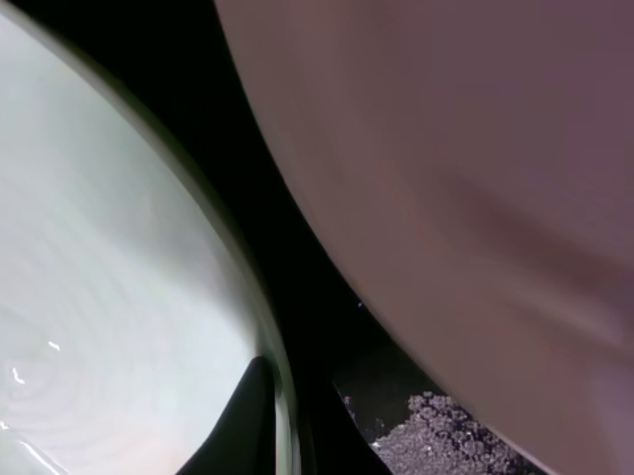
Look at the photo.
How far off is point (411, 420) from whoever took this picture? Use millimetres. Digits only.
105
Please tell me the depth of point (610, 260) as seen from the camera. Use millimetres. Digits only.
78
Where along the depth axis is point (239, 440), counting from the camera? Use millimetres. Digits only.
59
Measure point (188, 273) to point (625, 140), straight line. Use millimetres. Digits only.
82
Work out how far point (481, 367) is from the camera's viewpoint. Use millimetres. Digits only.
93
How far does the camera sit from point (188, 273)? Use millimetres. Digits only.
92
Estimate the distance between the camera and point (625, 140). Use millimetres. Digits only.
70
